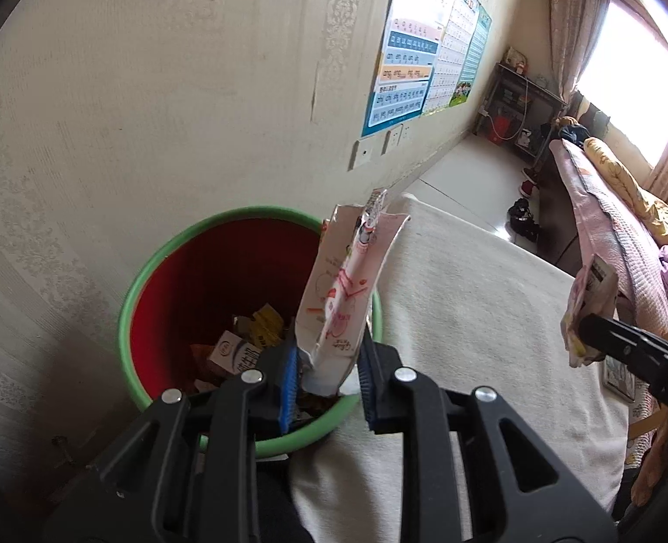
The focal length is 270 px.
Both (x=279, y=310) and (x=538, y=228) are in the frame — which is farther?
(x=538, y=228)

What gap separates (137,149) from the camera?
218 millimetres

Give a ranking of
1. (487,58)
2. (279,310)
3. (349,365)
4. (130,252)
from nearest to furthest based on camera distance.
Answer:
(349,365), (130,252), (279,310), (487,58)

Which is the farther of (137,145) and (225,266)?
(225,266)

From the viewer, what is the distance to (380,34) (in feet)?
1.259

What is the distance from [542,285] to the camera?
12.88 inches

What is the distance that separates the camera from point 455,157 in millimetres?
1502

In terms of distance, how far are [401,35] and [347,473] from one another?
2.523 feet

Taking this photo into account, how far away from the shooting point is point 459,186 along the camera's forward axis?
4.227 ft

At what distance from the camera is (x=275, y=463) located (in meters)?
0.191

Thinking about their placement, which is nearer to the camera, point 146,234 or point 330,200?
point 146,234

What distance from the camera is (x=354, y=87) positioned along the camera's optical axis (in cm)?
45.5

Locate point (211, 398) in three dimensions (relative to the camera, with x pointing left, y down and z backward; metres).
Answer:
(0.040, 0.042, -0.074)

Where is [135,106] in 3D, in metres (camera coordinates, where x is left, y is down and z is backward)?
(0.209, -0.170, -0.183)

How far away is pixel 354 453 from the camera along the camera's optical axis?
0.578 ft

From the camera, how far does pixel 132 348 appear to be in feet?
0.594

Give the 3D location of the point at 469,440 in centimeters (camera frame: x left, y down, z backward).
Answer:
(-4.0, 5.1, -6.1)

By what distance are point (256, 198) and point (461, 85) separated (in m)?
1.240

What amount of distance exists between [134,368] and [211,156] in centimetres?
28.3

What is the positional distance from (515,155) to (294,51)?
94.39 inches

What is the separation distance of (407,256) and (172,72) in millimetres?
350

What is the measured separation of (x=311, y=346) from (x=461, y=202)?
1.327 metres

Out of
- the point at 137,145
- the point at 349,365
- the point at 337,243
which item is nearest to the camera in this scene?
the point at 349,365
